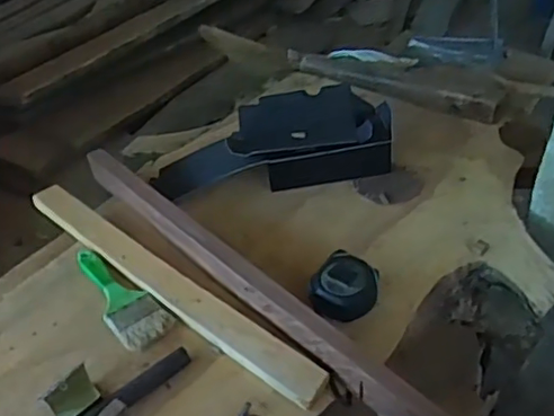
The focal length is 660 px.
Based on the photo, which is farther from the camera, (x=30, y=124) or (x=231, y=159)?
(x=30, y=124)

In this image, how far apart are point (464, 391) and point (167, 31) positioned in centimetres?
134.9

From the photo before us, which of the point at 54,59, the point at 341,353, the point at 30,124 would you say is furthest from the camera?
the point at 54,59

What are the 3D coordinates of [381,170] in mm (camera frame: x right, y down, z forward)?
(148, -53, 934)

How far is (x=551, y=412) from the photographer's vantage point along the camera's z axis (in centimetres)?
101.2

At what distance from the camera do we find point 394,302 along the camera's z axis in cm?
76.9

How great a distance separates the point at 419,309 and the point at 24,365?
463mm

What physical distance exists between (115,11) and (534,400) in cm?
166.1

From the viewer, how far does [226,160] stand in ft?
3.052

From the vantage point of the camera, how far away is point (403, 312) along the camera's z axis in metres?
0.759

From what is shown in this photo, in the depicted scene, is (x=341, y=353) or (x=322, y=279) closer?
(x=341, y=353)

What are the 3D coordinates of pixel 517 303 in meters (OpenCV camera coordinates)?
(0.286, 0.114, 0.784)

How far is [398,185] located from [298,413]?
37.8 cm

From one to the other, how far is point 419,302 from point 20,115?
1262 millimetres

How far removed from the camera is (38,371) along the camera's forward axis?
744mm

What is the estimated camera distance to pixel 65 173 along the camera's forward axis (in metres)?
1.553

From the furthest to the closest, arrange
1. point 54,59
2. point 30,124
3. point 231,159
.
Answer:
point 54,59
point 30,124
point 231,159

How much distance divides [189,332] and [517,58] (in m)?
1.120

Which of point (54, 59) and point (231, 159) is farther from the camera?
point (54, 59)

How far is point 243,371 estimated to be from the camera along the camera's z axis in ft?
2.360

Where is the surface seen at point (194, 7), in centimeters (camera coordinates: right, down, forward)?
(-24.8, -60.0, 196.0)

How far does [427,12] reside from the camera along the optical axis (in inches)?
88.75

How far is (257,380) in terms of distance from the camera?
2.324ft
